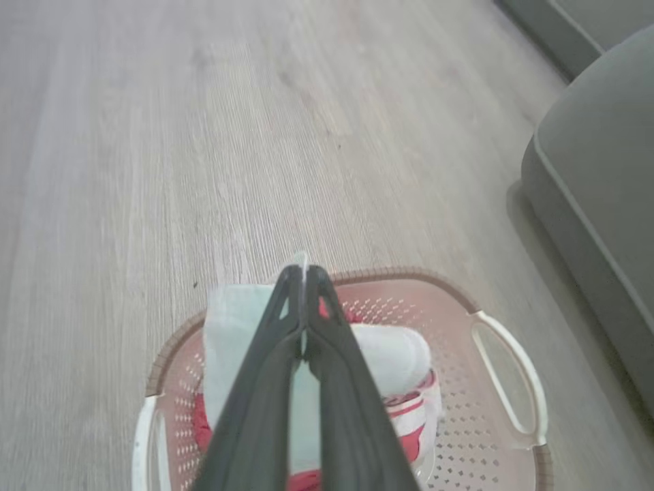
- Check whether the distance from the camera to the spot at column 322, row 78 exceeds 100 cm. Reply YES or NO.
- NO
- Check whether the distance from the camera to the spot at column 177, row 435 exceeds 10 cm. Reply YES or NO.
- YES
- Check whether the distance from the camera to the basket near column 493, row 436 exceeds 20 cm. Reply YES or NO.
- YES
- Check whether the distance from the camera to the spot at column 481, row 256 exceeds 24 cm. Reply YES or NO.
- YES
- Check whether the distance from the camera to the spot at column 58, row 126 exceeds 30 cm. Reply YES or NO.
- YES
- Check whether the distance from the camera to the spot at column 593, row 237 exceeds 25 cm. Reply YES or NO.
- YES
